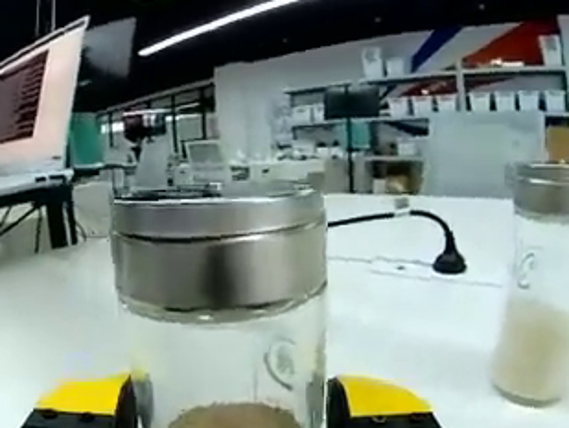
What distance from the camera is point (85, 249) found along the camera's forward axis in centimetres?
55.9

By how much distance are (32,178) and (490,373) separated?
550 millimetres

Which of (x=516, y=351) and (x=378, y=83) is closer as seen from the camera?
(x=516, y=351)

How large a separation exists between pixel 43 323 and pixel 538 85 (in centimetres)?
521.5

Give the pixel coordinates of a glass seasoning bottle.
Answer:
(218, 373)

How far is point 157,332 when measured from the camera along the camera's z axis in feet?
0.26

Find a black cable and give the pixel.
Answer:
(450,261)

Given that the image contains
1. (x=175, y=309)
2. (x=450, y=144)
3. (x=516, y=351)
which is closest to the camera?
(x=175, y=309)

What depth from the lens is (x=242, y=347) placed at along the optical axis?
0.08 metres

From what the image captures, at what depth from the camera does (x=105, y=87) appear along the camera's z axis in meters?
1.65

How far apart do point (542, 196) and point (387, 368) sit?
0.443ft

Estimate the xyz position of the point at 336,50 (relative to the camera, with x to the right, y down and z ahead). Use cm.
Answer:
(81.6, -241.1, 540.4)

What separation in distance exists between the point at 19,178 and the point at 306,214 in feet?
1.78

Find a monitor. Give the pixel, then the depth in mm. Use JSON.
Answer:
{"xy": [35, 96], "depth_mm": 524}

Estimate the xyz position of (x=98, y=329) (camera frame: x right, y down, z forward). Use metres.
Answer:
(-0.150, 0.096, 0.282)

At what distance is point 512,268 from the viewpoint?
0.18 meters

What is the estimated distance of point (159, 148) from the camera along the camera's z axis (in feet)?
9.82

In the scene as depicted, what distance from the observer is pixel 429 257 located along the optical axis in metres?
0.45

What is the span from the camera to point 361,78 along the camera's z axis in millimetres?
5237

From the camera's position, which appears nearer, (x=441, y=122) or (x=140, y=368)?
(x=140, y=368)
